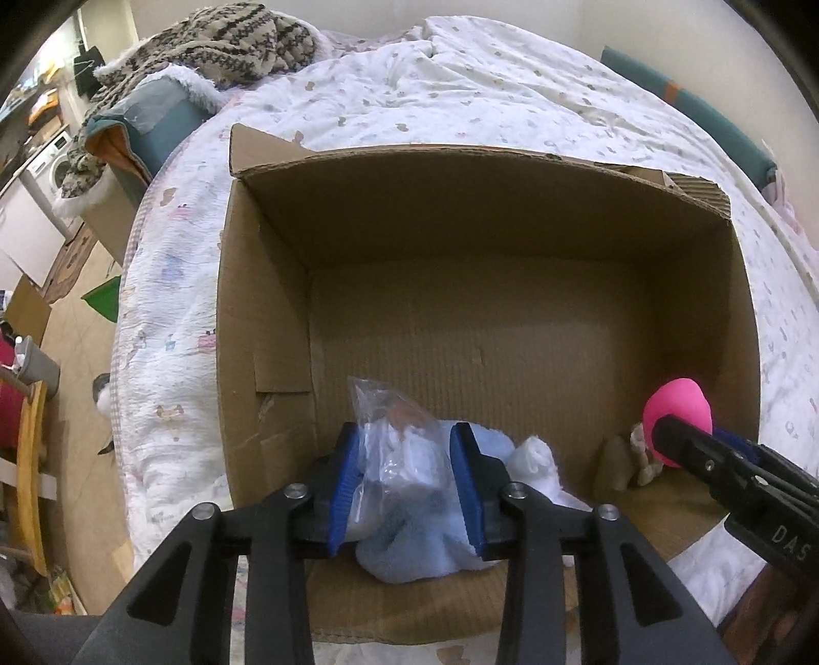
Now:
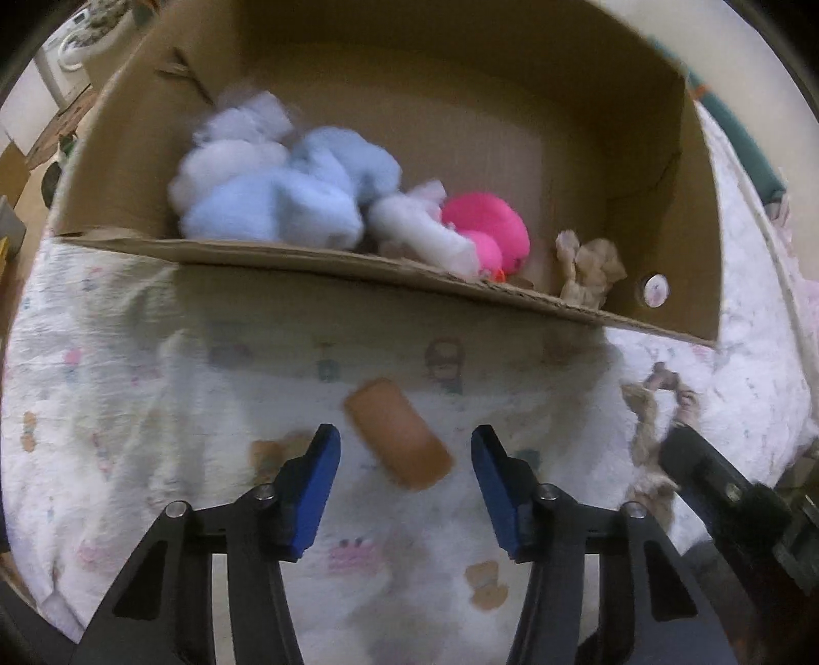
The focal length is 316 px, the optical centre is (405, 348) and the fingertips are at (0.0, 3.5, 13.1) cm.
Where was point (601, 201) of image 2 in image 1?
[659, 360]
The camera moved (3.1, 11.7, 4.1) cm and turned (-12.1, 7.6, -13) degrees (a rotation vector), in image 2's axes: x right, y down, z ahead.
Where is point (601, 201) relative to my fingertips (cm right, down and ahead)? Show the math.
Match in image 1: (659, 360)
Lens distortion: too large to triangulate
Estimated depth ~ 18.2 cm
Right of the camera ~ 14.5 cm
Down from the camera ~ -10.9 cm
From the fingertips = (right, down, depth) - fingertips = (14.5, -10.9, 18.2) - (0.0, 3.5, 13.1) = (14.5, -14.4, 5.1) cm
Would closing now pinch that exact spot? no
